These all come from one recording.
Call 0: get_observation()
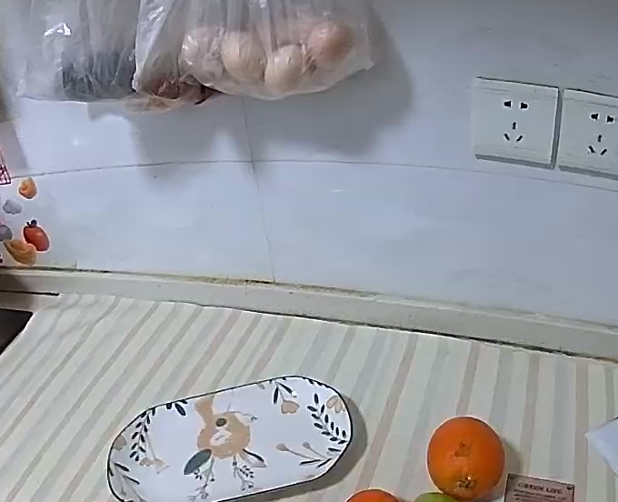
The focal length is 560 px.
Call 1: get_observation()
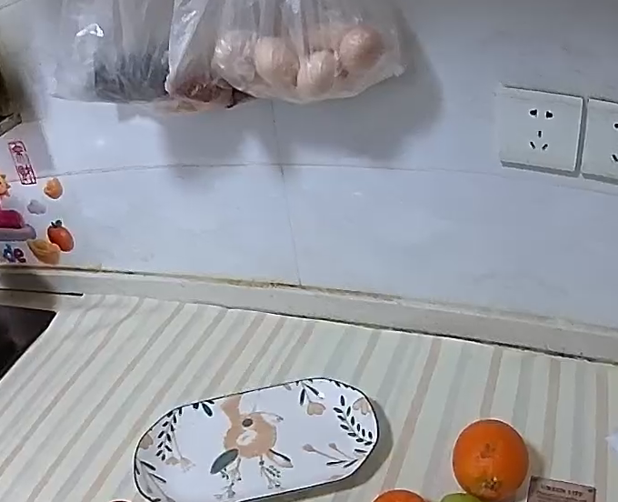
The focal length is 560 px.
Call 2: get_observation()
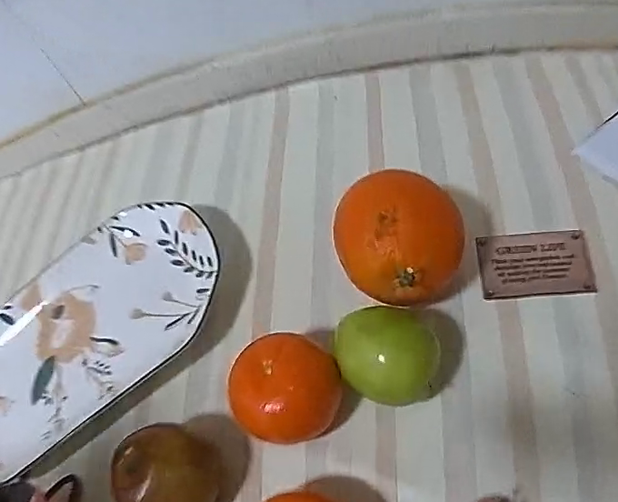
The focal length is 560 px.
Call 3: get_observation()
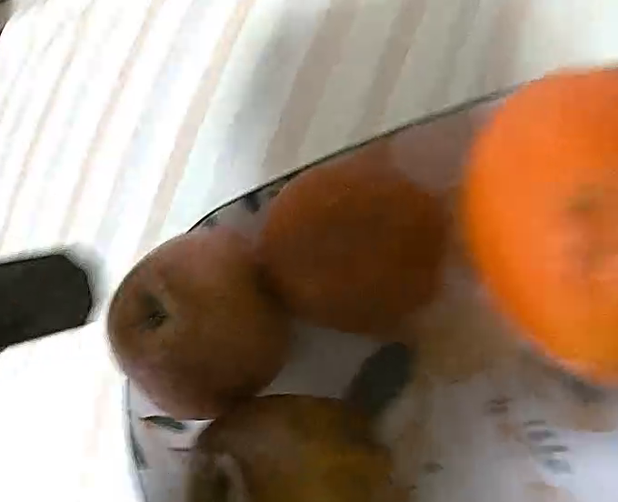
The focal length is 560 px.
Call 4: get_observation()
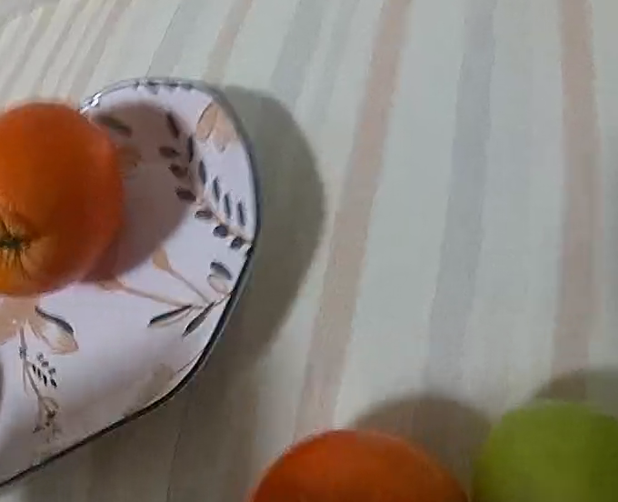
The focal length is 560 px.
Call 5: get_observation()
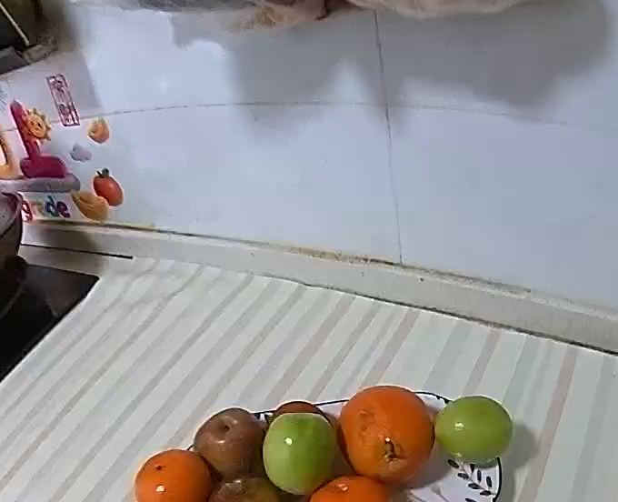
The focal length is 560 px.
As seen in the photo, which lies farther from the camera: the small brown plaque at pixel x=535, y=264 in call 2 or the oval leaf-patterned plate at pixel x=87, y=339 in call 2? the oval leaf-patterned plate
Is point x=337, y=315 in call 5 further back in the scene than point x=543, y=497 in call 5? yes
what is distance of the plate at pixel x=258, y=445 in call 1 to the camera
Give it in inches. 24 inches
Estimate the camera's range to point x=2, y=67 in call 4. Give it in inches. 14 inches
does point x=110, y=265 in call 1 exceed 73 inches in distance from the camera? no
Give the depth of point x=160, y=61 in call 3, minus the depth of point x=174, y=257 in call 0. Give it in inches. -20 inches
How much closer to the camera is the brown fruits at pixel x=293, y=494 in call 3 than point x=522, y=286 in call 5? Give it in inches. 17 inches
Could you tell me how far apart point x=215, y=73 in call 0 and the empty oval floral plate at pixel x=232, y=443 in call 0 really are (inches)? 16 inches
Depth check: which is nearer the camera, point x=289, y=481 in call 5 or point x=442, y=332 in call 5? point x=289, y=481 in call 5
